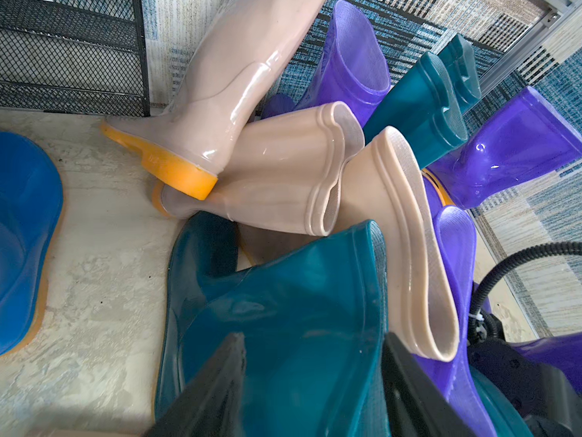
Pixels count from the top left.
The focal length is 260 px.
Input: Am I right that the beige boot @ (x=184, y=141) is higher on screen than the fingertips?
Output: Yes.
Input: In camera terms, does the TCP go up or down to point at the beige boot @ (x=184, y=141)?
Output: Up.
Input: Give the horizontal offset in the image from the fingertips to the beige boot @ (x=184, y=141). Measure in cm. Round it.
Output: 13 cm to the left.
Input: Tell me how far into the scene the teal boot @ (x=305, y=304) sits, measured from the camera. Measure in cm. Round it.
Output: 21 cm.
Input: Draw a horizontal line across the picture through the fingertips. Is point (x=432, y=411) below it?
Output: Yes.
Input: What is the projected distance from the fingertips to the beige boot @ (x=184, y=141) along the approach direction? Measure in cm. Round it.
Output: 20 cm.
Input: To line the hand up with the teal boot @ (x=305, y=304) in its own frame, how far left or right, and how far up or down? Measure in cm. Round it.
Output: 1 cm to the left, then 8 cm down.
